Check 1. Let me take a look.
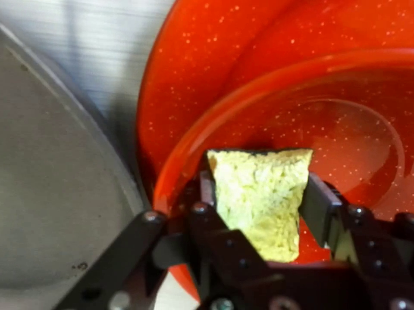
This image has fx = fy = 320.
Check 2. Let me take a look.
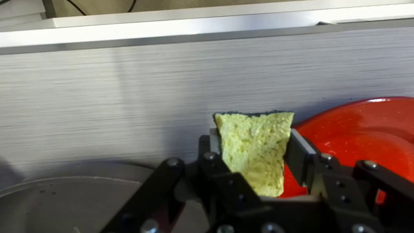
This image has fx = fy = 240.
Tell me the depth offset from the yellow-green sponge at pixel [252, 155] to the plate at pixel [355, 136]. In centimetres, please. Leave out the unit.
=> 8.1
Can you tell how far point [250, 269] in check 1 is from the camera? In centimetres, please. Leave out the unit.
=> 8.8
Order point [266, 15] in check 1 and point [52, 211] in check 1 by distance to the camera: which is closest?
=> point [266, 15] in check 1
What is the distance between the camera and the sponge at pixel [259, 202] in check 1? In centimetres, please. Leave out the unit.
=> 15.7
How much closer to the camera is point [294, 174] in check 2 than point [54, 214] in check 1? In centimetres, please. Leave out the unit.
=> 7.9
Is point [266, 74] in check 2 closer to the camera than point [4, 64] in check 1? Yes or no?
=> no
